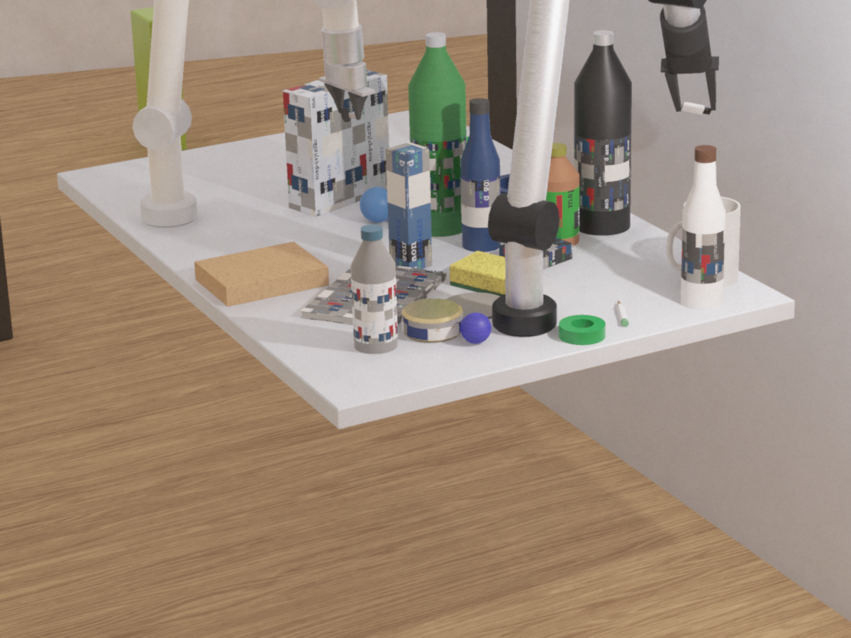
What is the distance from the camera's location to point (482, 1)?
22.291ft

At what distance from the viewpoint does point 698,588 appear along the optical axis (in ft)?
11.823

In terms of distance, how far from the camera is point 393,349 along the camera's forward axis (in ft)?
9.809

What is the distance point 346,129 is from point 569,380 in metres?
0.892

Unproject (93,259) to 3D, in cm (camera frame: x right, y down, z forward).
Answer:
(-77.2, -13.8, 508.5)

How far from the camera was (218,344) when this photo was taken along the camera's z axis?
460.0 cm

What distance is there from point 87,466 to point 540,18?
5.089 ft

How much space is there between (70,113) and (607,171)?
3.123 metres

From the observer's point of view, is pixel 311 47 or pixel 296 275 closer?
pixel 296 275

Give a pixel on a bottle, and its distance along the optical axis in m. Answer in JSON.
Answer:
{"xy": [440, 130], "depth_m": 3.331}

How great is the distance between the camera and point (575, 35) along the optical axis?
389.2 centimetres

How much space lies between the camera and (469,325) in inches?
117.35

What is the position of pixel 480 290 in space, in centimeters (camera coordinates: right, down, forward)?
(8.0, -4.2, 317.3)

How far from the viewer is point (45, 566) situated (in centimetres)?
372.7

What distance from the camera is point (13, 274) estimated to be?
16.435 feet

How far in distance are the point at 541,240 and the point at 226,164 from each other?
0.937 meters

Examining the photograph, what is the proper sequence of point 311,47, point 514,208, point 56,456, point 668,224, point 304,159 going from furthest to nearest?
point 311,47
point 56,456
point 668,224
point 304,159
point 514,208

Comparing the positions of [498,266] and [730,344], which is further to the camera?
[730,344]
